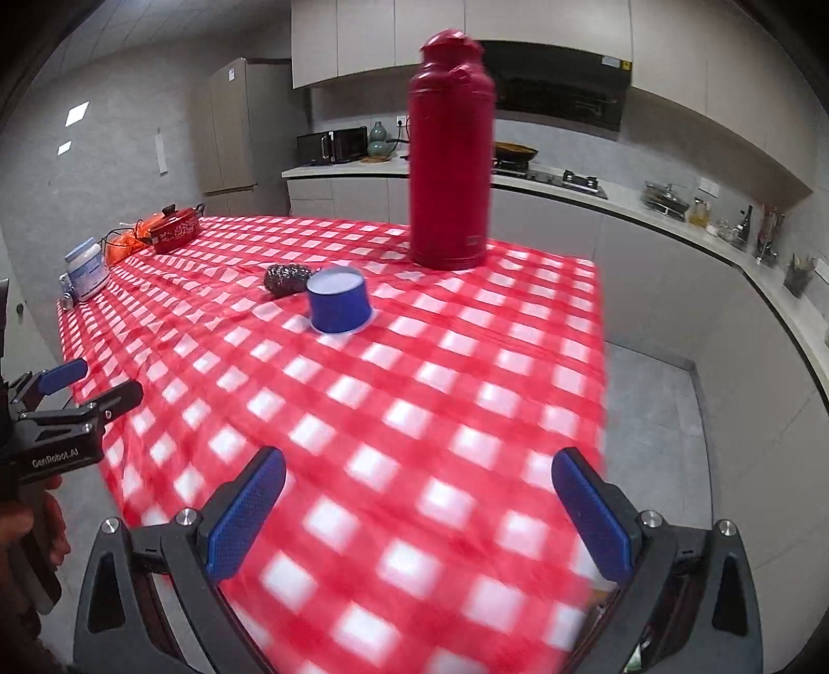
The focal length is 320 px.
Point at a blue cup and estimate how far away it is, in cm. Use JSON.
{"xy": [338, 296], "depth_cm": 33.7}
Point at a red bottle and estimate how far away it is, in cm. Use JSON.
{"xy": [453, 92], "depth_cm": 29.4}
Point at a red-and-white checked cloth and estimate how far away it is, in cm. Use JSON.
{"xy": [418, 541], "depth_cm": 19.1}
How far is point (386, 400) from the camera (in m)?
0.287
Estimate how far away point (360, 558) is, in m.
0.181
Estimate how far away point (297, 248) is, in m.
0.570
